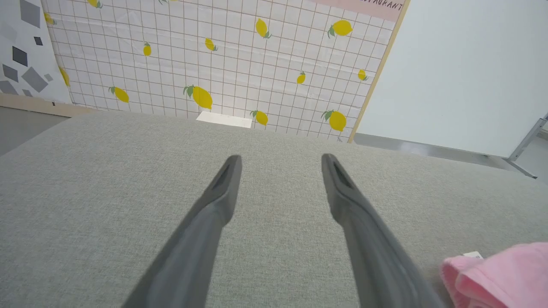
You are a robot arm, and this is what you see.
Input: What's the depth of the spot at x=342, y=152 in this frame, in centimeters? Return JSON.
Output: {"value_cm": 39}
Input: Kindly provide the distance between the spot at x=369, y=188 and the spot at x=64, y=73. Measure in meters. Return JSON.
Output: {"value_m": 1.17}
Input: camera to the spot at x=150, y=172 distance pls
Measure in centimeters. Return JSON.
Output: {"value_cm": 26}
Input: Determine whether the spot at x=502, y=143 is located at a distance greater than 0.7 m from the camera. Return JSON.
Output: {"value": true}
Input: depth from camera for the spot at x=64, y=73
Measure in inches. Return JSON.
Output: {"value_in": 32}
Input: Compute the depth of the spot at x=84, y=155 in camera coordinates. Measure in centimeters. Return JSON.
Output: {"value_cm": 27}
